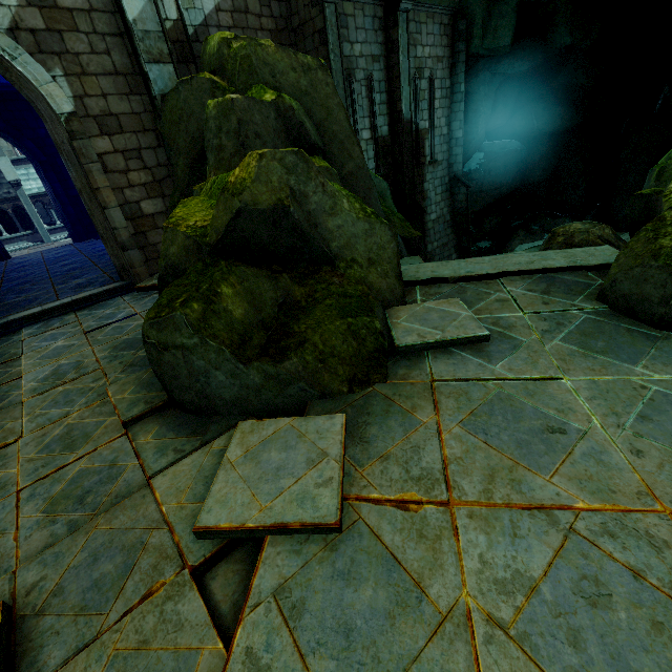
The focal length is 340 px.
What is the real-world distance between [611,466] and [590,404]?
0.64 meters

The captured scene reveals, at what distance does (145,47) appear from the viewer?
22.2 feet

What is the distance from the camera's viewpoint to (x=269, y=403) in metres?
3.38

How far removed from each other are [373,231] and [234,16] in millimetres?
9127

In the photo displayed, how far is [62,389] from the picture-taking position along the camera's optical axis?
4.52 m

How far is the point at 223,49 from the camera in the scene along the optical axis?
22.2ft

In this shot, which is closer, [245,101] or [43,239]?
[245,101]

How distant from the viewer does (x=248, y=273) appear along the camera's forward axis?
12.5ft

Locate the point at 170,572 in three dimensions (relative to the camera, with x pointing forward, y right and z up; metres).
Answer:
(2.20, -1.08, -1.55)

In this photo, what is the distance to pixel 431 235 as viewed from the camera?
51.2 feet

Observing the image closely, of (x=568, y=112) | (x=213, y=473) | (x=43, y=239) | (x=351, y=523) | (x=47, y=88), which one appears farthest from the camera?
(x=43, y=239)

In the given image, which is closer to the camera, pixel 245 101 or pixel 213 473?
pixel 213 473

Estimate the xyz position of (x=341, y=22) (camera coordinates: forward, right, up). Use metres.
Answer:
(10.09, 0.17, 9.42)

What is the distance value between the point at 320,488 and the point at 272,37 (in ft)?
41.1

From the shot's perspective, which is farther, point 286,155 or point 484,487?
point 286,155

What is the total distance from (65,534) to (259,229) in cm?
340

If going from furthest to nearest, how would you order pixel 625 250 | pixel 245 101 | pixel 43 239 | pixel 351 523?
pixel 43 239 > pixel 245 101 > pixel 625 250 > pixel 351 523

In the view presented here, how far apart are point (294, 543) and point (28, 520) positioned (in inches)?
92.7

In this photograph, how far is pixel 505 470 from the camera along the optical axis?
7.83 ft

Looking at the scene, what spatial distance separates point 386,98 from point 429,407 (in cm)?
1286

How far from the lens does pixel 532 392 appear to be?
9.96 ft

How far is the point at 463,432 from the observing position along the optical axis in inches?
108

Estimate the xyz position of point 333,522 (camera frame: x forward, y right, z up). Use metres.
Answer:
(2.15, -0.02, -1.19)
